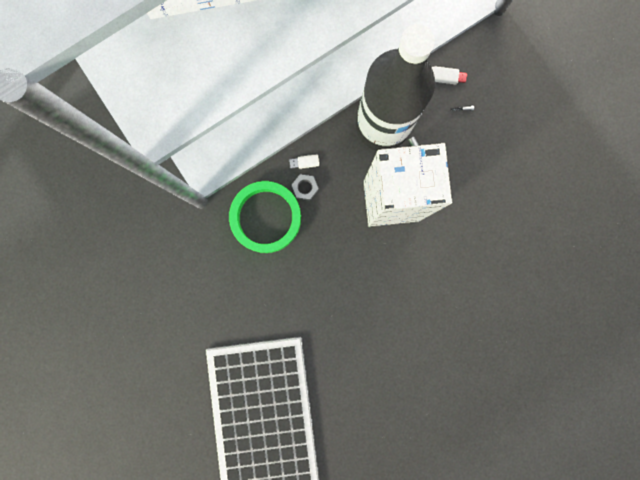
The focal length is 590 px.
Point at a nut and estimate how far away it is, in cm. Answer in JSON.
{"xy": [303, 179], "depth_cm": 81.0}
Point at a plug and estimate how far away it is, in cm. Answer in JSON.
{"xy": [448, 75], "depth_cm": 82.5}
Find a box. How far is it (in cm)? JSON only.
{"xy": [407, 184], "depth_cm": 61.5}
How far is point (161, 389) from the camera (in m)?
0.810
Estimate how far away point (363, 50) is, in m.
0.824
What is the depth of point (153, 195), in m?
0.826
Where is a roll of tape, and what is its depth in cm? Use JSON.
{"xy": [248, 194], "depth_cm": 80.2}
